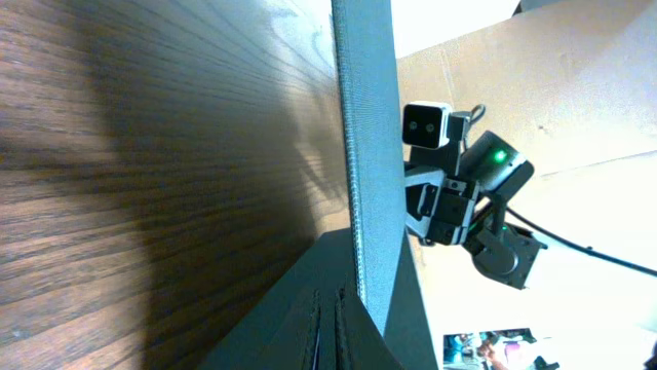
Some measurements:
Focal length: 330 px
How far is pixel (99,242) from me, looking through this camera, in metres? 0.128
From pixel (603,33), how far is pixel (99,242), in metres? 1.041
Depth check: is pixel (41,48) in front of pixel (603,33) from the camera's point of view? yes
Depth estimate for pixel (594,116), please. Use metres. 0.797
